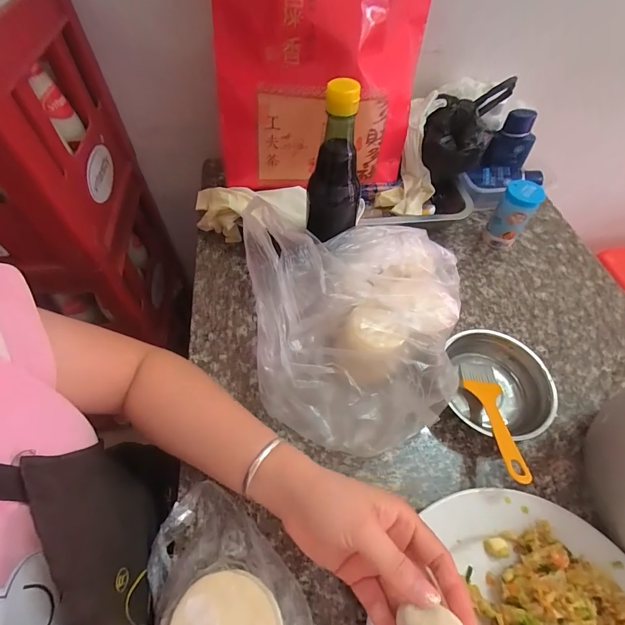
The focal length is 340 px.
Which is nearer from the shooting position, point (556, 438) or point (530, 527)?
point (530, 527)

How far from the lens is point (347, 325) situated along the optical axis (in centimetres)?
35.8

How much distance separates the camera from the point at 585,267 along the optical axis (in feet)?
1.66

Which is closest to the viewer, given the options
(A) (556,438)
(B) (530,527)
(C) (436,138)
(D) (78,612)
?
(D) (78,612)

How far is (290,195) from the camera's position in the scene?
19.31 inches

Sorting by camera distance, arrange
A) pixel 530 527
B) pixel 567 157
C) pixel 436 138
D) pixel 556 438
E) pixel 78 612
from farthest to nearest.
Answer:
pixel 567 157 → pixel 436 138 → pixel 556 438 → pixel 530 527 → pixel 78 612

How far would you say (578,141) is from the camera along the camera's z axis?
0.82 metres

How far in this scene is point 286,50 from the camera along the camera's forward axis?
0.38 metres

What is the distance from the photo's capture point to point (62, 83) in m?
0.47

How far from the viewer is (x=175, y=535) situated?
30.0 centimetres

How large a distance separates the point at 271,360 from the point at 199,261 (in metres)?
0.24

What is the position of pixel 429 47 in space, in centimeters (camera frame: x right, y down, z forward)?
(18.6, -42.2, 54.8)

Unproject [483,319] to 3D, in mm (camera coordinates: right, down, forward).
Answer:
(225, 9, 453)

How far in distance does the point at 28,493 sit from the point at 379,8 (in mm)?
523

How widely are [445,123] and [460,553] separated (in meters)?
0.50

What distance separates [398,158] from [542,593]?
1.671 ft

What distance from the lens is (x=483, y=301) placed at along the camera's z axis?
47.0 cm

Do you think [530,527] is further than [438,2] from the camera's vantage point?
No

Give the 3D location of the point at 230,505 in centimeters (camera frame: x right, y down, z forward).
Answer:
(-7.7, 18.1, 32.4)

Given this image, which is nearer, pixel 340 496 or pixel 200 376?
pixel 340 496

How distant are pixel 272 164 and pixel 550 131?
2.447ft

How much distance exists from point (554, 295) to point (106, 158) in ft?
2.27

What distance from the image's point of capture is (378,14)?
1.238ft
